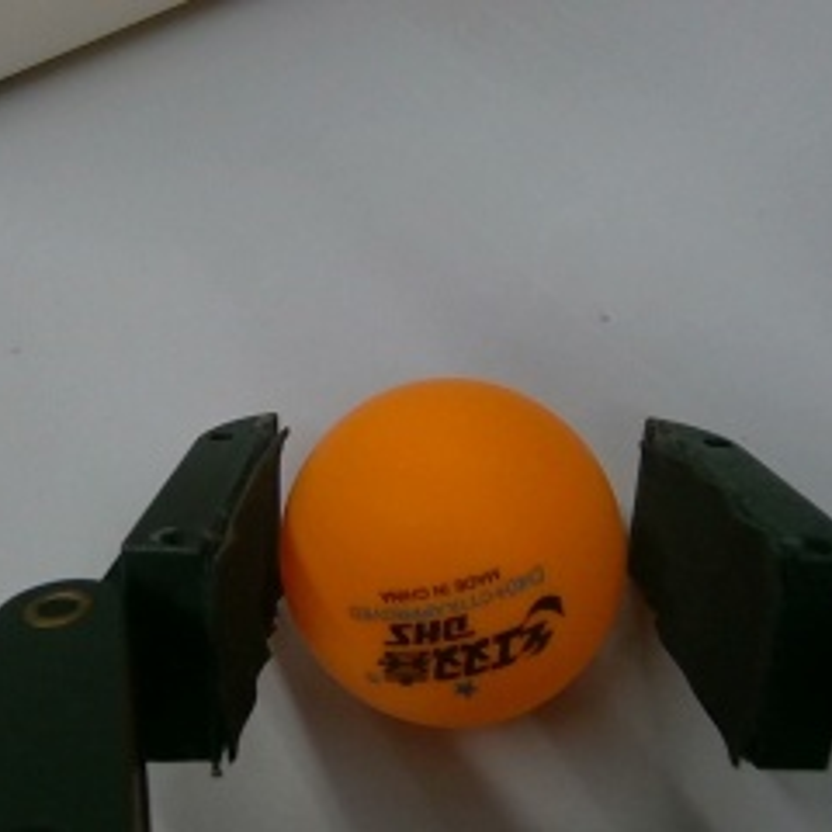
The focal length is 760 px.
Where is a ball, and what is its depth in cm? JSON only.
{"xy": [452, 546], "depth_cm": 7.3}
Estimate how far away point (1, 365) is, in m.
0.135
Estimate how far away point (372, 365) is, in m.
0.130
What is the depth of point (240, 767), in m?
0.098
